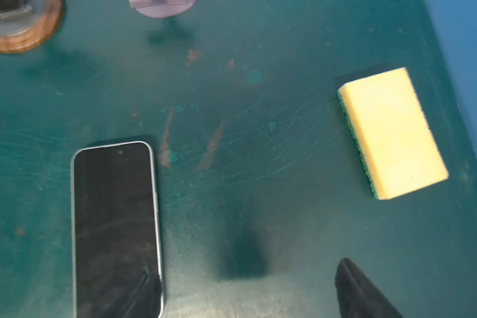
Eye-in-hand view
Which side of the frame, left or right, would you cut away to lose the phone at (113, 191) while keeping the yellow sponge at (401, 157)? left
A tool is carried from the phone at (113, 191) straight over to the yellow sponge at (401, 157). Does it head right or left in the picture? right
